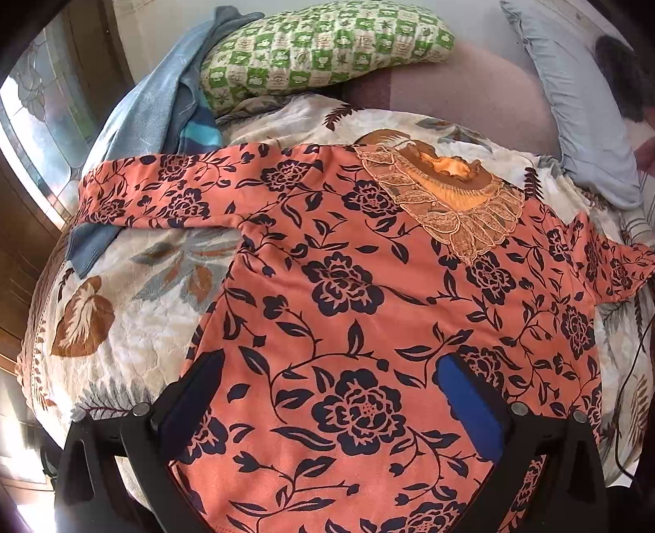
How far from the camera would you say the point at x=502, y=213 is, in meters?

0.306

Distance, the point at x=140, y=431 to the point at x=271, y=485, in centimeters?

15.4

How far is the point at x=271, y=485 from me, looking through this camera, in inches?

5.6

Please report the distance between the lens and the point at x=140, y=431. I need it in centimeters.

5.0

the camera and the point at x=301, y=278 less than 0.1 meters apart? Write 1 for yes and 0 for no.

0

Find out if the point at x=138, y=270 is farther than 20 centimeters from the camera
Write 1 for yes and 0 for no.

1

